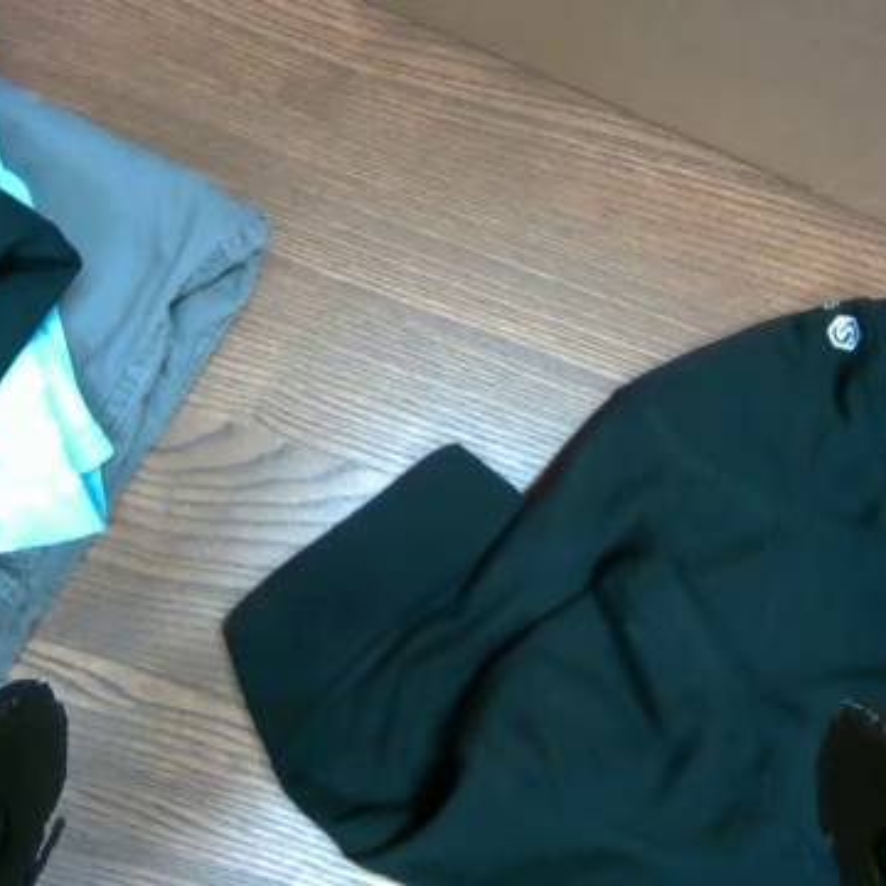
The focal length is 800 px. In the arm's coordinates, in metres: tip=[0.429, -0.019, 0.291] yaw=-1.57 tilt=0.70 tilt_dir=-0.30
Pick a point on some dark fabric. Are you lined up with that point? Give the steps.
Dark fabric: at (552, 673)
Going straight down, the gripper lands at: (297, 643)
Offset right in the picture ≈ 0.122 m
Offset up in the picture ≈ -0.014 m
Picture right, in the arm's axes = (cos(yaw), sin(yaw)) = (cos(-1.57), sin(-1.57)) = (0.001, -1.000)
Picture up, in the arm's axes = (-sin(yaw), cos(yaw)) = (1.000, 0.001)
Move = offset right · picture right + offset up · picture up = 0.122 · (0.001, -1.000) + (-0.014) · (1.000, 0.001) = (-0.014, -0.122) m
New position = tip + move = (0.429, -0.019) + (-0.014, -0.122) = (0.415, -0.141) m
Length of the move = √((-0.014)² + (-0.122)²) = 0.123 m
Lined up (within 0.02 m)? 0.123 ≥ 0.02, so no
